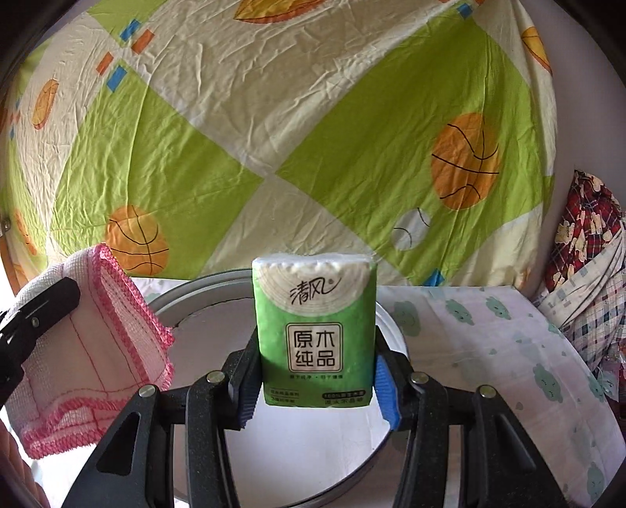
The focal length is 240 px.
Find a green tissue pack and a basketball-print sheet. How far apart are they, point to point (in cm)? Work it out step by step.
Green tissue pack: pixel (316, 304), depth: about 9.1 cm
Basketball-print sheet: pixel (196, 136), depth: about 25.5 cm
Gap across the image: about 24.7 cm
Depth gap = 25.5 - 9.1 = 16.4 cm
Straight-line distance = sqrt(gap across the image^2 + depth gap^2) = sqrt(24.7^2 + 16.4^2) = 29.6 cm
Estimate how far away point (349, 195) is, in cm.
33.4
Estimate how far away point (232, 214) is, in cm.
33.2
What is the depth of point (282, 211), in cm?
34.0
